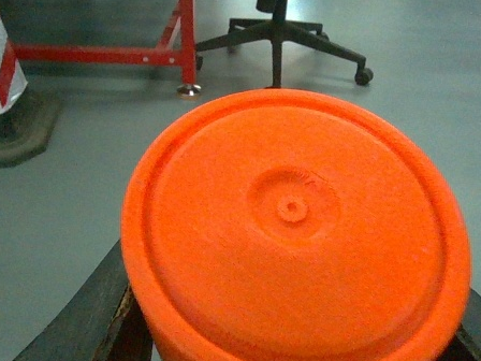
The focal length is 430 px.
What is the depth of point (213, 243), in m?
0.063
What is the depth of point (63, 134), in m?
1.208
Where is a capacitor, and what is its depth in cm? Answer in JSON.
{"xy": [296, 231], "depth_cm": 6.4}
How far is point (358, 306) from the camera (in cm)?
6.0
